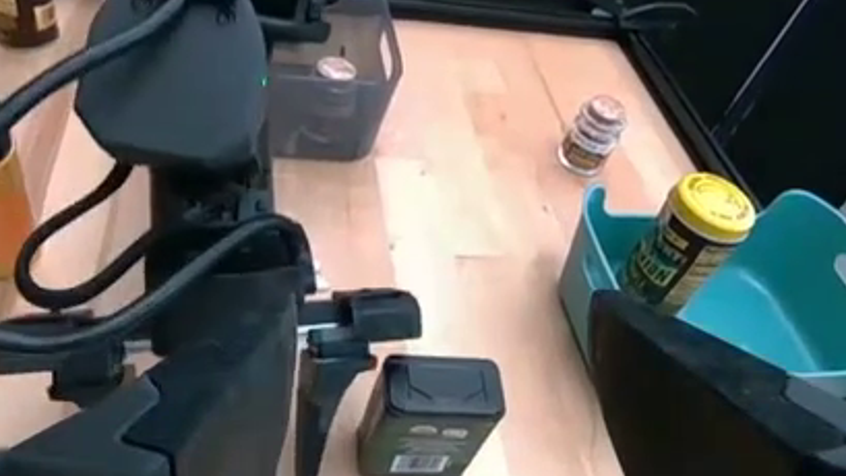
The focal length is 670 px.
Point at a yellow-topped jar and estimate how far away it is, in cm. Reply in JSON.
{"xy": [706, 218], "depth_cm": 38.9}
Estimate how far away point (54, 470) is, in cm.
4.2
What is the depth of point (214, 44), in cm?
22.0
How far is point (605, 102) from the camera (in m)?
0.550
